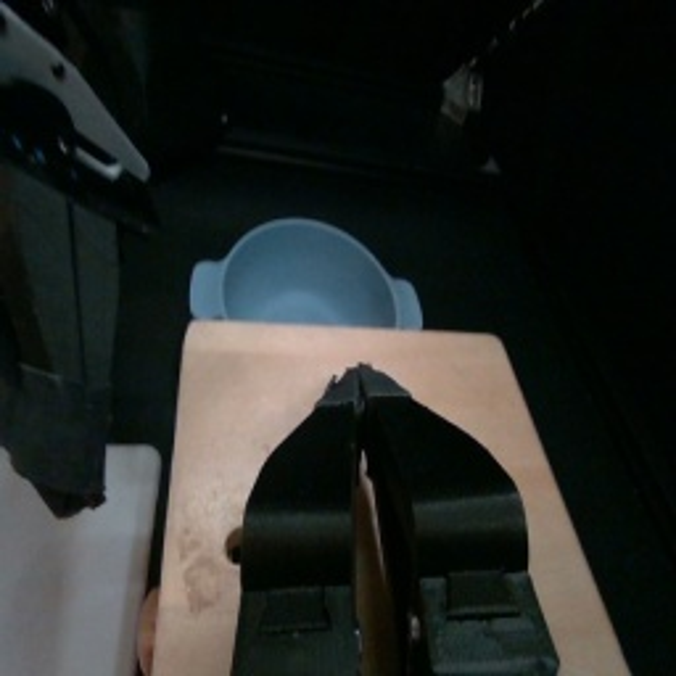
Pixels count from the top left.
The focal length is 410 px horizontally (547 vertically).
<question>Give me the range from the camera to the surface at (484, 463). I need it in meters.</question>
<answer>0.082 meters</answer>
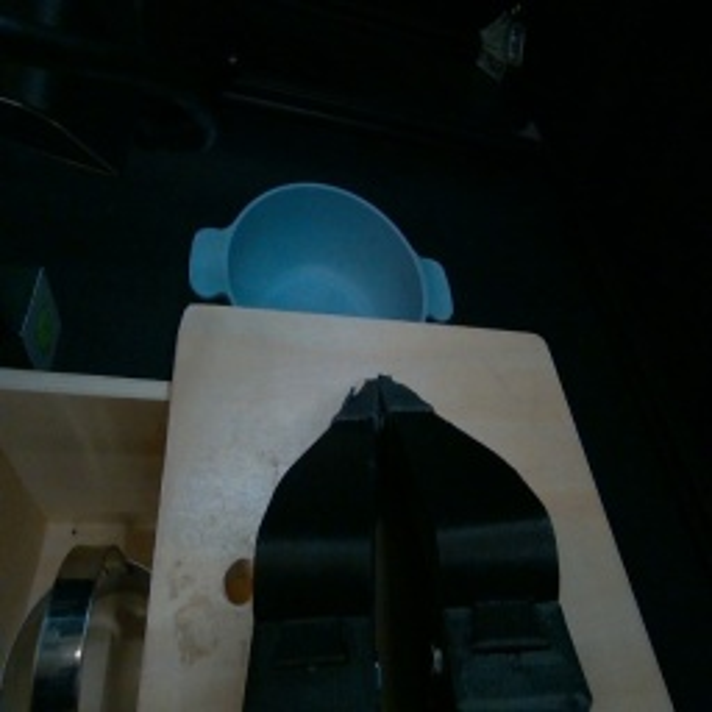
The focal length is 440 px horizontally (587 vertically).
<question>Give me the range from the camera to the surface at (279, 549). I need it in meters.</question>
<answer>0.073 meters</answer>
